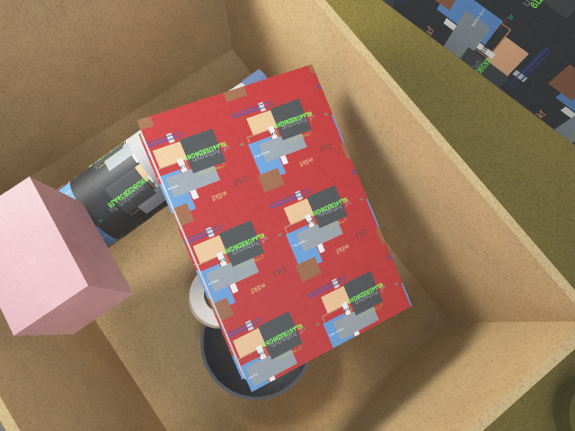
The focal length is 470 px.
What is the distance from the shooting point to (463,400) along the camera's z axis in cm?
29.2

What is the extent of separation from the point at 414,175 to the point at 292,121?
3.92 inches

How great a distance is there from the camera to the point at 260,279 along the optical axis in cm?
31.2

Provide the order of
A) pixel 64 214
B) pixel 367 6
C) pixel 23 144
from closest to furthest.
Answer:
pixel 64 214 < pixel 23 144 < pixel 367 6

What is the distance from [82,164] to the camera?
1.665 ft

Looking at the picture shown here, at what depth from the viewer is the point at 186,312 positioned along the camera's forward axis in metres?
0.476

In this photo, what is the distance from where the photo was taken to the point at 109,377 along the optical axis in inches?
16.01

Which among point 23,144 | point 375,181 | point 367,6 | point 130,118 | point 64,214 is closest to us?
point 64,214

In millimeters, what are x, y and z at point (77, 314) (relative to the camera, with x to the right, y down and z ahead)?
(-132, 63, 296)

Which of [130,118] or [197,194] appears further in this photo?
[130,118]

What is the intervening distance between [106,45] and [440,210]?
31.6 centimetres

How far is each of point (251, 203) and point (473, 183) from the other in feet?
0.468

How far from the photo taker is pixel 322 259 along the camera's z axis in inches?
12.84

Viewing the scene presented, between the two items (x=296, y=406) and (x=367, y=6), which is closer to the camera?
(x=296, y=406)

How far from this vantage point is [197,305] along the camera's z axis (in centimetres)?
41.7

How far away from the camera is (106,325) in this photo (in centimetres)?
47.1

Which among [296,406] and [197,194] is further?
[296,406]

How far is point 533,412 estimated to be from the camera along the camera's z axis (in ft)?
1.539

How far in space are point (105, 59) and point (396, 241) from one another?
1.069 feet

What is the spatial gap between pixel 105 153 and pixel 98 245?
0.728ft

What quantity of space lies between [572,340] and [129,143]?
0.322 meters

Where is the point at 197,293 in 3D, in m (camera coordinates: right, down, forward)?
(-0.081, 0.070, 0.420)

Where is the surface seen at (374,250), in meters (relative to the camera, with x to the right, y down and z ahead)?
(0.063, 0.026, 0.338)
